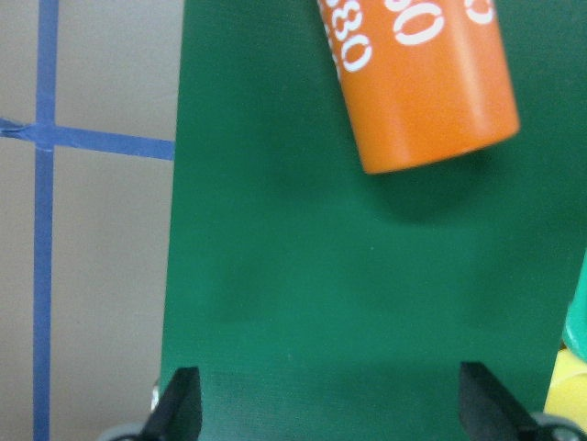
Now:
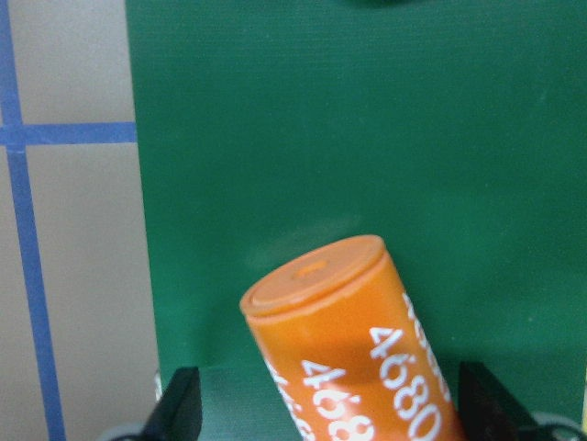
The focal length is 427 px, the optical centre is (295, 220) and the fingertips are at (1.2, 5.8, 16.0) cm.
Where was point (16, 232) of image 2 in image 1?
[32, 225]
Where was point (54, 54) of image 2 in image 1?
[96, 64]
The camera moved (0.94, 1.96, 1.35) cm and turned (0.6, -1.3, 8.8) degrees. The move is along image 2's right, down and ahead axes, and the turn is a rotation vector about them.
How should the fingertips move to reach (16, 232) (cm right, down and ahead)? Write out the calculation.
Match in image 1: (32, 225)
Lens distortion: small
Corrected for the turn = (32, 225) rotated by (-0.6, 1.3, -8.8) degrees = (49, 268)
Disparity in y = 268 - 232 = 36 px
Pixels from centre = 268 - 220 = 48 px
Depth = (focal length · move down - pixels from centre · move ahead) / disparity = (427 · 1.96 - 48 · 1.35) / 36 = (836.92 - 64.8) / 36 = 772.12 / 36 = 21.4 cm
Right of the camera = (x - centre x) · depth / focal length = (16 - 295) · 21.4 / 427 = -14.0 cm
Down from the camera = (y - centre y) · depth / focal length = (232 - 220) · 21.4 / 427 = 0.6 cm
From the fingertips = (right, down, depth) - fingertips = (-14.0, 0.6, 21.4) - (1.2, 5.8, 16.0) = (-15.2, -5.2, 5.4) cm
Between the fingers? no
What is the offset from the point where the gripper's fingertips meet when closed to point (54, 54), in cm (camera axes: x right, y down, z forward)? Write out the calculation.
Match in image 1: (96, 64)
Lens distortion: small
Corrected for the turn = (96, 64) rotated by (-0.6, 1.3, -8.8) degrees = (88, 102)
Disparity in y = 102 - 54 = 48 px
Pixels from centre = 102 - 220 = -118 px
Depth = (focal length · move down - pixels from centre · move ahead) / disparity = (427 · 1.96 - (-118) · 1.35) / 48 = (836.92 - (-159.3)) / 48 = 996.22 / 48 = 20.8 cm
Right of the camera = (x - centre x) · depth / focal length = (54 - 295) · 20.8 / 427 = -11.7 cm
Down from the camera = (y - centre y) · depth / focal length = (54 - 220) · 20.8 / 427 = -8.1 cm
From the fingertips = (right, down, depth) - fingertips = (-11.7, -8.1, 20.8) - (1.2, 5.8, 16.0) = (-12.9, -13.9, 4.8) cm
Between the fingers? no
